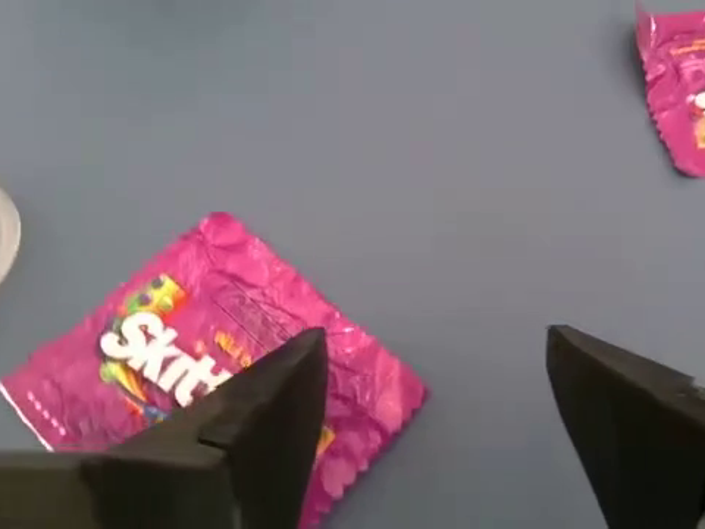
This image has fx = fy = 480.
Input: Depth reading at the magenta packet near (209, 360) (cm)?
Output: 13.5
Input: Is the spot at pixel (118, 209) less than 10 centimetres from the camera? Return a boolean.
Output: false
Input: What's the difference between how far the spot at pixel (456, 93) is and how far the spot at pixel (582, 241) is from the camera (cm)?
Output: 2.4
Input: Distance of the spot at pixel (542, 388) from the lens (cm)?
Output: 13.0
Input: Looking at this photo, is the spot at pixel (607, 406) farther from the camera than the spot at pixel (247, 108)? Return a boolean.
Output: false
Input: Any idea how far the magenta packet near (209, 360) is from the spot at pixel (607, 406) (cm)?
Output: 10.1
